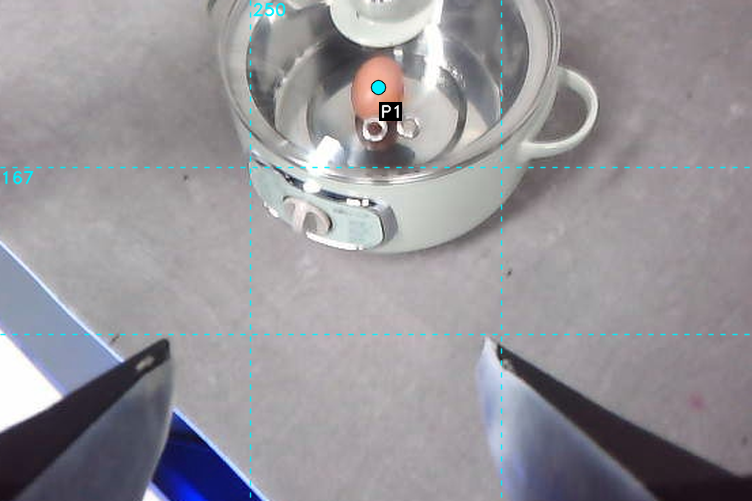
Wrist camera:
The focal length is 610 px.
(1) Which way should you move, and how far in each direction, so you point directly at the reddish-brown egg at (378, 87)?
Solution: right 3.8 cm; up 1.2 cm
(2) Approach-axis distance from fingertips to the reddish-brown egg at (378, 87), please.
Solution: approx. 34.4 cm
